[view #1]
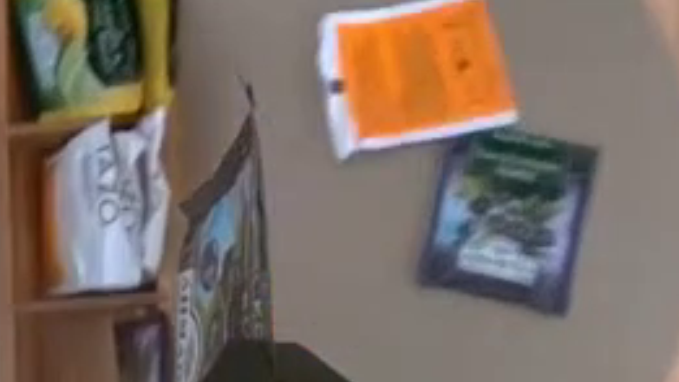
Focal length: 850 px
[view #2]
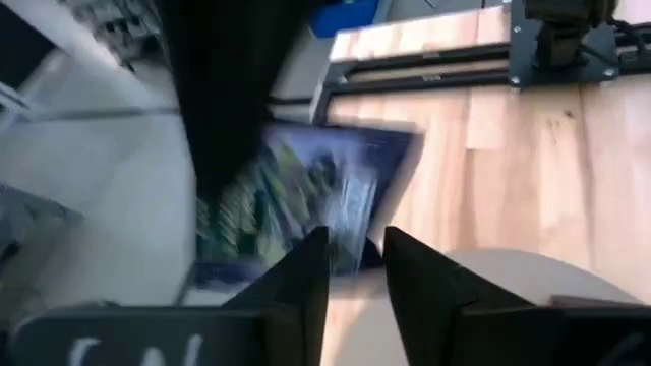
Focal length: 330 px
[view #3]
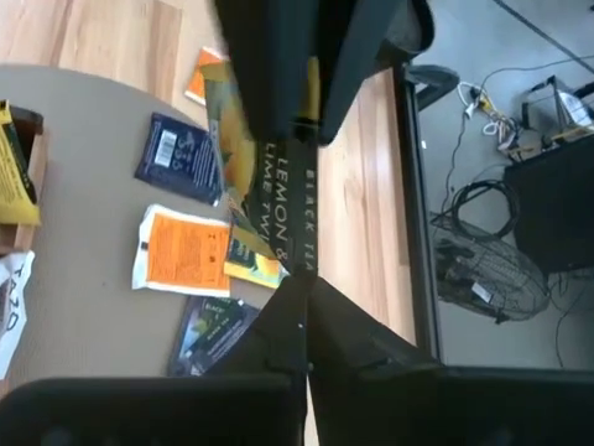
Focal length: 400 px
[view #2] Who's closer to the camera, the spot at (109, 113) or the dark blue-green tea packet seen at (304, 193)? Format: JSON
{"value": "dark blue-green tea packet seen at (304, 193)"}
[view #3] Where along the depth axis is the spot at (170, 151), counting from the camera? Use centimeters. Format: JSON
{"value_cm": 33.1}
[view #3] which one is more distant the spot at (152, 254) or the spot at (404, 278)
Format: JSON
{"value": "spot at (404, 278)"}
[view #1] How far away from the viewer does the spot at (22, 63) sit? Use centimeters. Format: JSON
{"value_cm": 35.6}
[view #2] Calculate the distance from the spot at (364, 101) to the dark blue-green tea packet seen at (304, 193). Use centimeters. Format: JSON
{"value_cm": 51.4}
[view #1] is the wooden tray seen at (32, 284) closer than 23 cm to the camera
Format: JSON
{"value": false}
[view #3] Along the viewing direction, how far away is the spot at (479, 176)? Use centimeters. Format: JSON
{"value_cm": 224.2}
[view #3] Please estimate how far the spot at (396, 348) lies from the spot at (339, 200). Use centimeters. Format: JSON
{"value_cm": 37.6}
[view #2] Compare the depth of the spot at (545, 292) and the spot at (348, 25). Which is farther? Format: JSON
{"value": "spot at (348, 25)"}
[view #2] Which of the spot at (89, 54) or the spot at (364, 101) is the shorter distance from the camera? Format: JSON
{"value": "spot at (364, 101)"}
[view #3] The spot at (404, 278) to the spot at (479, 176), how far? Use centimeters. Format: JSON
{"value_cm": 199.9}
